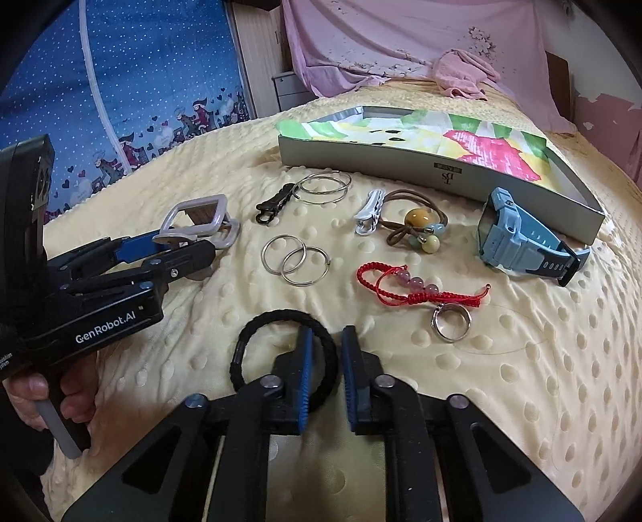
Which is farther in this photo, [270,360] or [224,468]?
[270,360]

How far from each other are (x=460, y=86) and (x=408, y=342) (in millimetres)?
1126

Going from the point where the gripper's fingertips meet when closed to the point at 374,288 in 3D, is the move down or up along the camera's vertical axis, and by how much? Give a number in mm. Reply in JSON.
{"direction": "up", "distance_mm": 28}

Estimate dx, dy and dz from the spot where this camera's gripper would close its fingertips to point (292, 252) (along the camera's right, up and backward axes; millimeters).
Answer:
(-20, 48, -25)

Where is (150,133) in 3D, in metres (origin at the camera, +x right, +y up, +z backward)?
(-0.634, 0.505, -0.637)

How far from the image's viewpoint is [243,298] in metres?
0.135

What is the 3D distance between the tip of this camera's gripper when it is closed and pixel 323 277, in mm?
34

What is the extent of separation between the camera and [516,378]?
7.5 centimetres

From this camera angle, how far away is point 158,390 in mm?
98

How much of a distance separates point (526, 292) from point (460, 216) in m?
0.080

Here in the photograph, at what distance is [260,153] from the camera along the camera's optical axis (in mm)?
301

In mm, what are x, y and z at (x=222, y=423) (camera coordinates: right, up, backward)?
(-31, -47, -61)

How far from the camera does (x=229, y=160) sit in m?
0.293

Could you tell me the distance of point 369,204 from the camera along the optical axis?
0.572ft

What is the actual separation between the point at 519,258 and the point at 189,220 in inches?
9.92

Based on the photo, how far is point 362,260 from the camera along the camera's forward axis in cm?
14.2

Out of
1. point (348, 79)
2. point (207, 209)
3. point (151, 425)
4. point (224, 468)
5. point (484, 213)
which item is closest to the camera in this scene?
point (224, 468)

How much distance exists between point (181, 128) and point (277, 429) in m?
1.065

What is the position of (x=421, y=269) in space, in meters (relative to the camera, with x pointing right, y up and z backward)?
(0.056, 0.001, -0.132)

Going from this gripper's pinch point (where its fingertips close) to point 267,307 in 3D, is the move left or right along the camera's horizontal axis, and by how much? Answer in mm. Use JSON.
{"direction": "left", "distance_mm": 30}

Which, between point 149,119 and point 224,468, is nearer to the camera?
point 224,468

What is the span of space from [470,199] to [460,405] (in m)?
0.176

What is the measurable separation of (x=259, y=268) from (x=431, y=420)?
0.408ft

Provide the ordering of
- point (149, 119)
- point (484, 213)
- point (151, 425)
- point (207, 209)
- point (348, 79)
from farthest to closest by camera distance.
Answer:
point (348, 79), point (149, 119), point (207, 209), point (484, 213), point (151, 425)

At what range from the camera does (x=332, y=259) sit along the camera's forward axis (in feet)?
0.480

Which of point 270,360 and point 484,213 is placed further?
point 484,213

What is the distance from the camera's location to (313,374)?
10.1 cm
